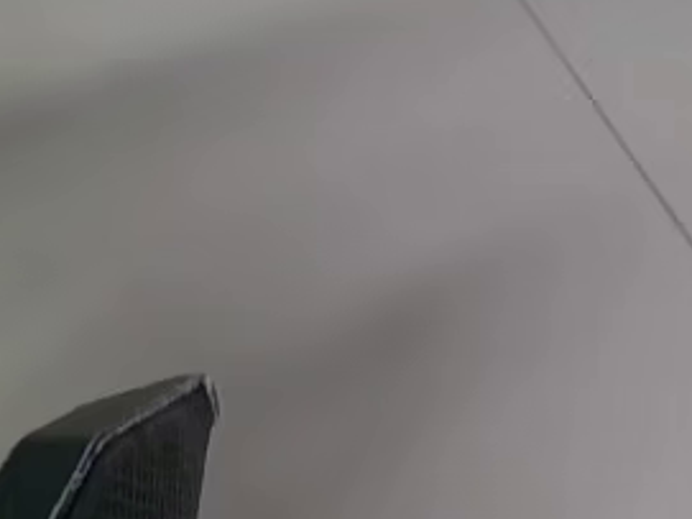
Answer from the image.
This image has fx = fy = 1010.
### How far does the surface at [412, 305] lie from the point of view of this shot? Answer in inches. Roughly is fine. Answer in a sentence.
The distance between the lens and the surface at [412, 305] is 10in.

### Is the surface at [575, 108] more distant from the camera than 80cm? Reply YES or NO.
NO

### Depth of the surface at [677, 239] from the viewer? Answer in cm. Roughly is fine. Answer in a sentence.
In camera coordinates, the surface at [677, 239] has a depth of 31cm.

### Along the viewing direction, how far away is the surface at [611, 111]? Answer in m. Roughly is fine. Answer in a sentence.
Looking through the camera, the surface at [611, 111] is about 0.32m away.

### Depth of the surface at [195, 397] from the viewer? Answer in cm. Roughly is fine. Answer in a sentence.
The surface at [195, 397] lies at roughly 10cm from the camera.

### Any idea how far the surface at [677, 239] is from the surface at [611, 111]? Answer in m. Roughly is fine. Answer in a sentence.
The surface at [677, 239] and the surface at [611, 111] sit about 0.05m from each other.

